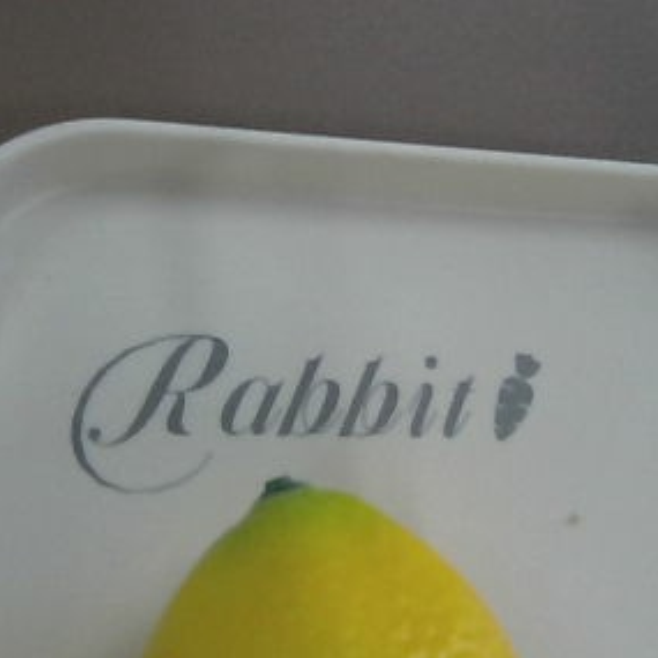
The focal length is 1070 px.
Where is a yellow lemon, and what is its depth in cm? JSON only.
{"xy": [322, 647], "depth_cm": 13.9}
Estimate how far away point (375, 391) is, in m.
0.20
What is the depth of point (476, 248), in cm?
21.3
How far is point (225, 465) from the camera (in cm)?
19.2
